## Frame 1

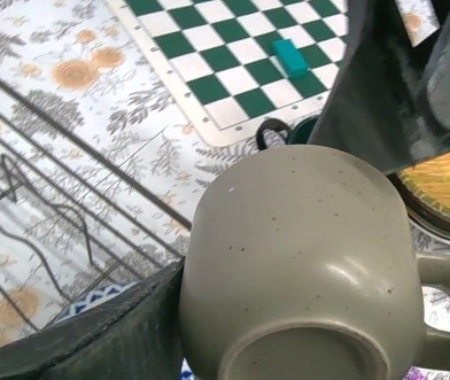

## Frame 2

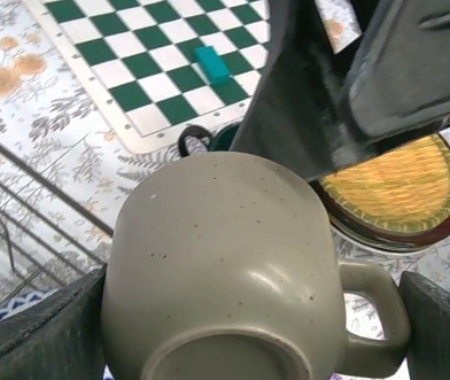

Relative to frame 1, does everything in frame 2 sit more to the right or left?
Left
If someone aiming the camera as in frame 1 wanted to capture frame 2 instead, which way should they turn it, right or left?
Right
